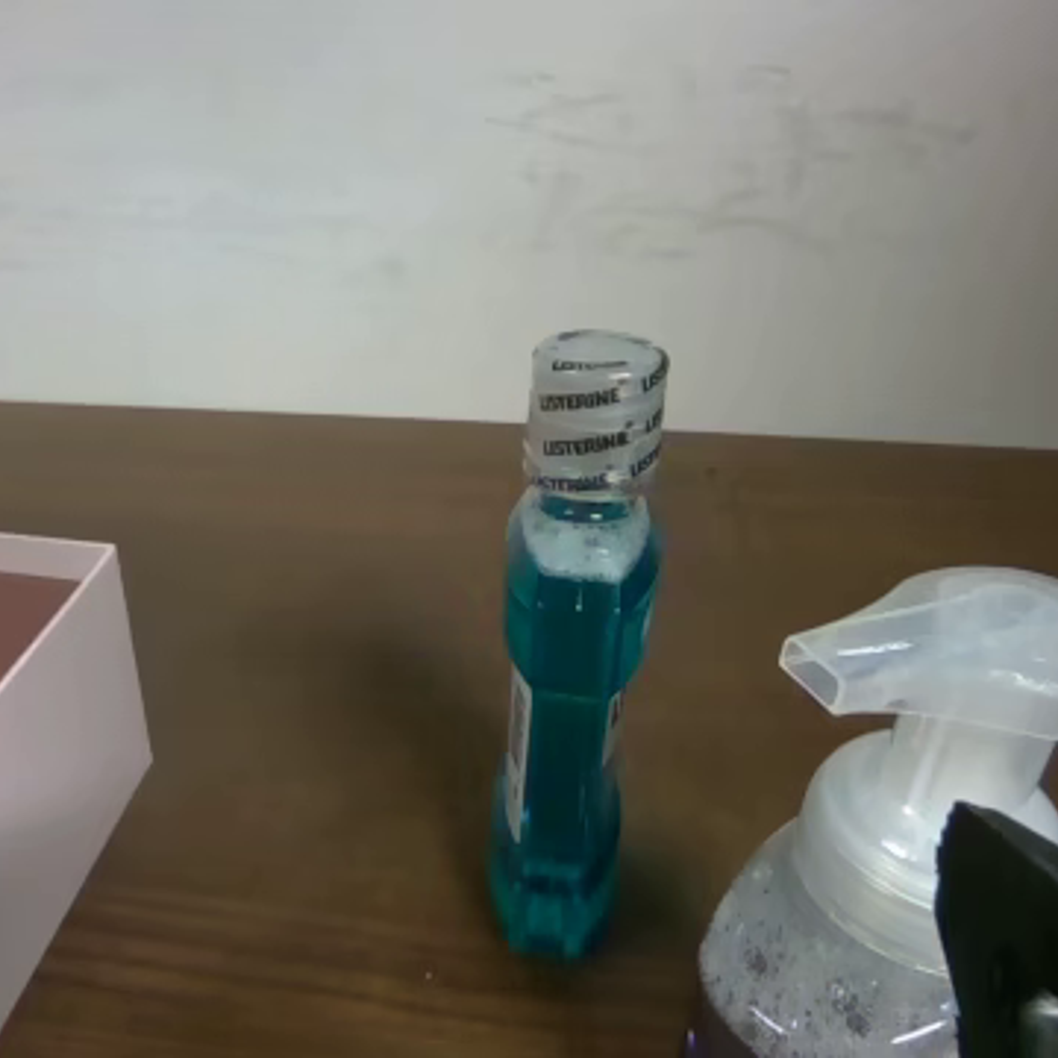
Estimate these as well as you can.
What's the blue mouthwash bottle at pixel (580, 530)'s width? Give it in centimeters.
Approx. 3.2 cm
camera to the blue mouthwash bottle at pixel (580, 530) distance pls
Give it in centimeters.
Approx. 21.7 cm
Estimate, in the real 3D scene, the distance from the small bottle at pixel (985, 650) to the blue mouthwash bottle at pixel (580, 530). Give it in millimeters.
Approx. 92 mm
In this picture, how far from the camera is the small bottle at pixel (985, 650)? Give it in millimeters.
Approx. 139 mm
